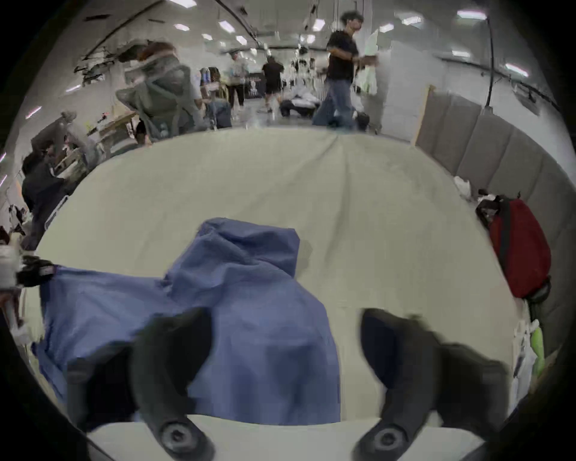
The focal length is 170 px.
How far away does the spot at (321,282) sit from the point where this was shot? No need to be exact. About 8 in.
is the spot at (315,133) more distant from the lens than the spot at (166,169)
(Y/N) Y.
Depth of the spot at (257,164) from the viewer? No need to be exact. About 16 in.
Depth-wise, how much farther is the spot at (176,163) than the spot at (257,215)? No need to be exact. About 6 in.
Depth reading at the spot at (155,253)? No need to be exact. About 9 in.
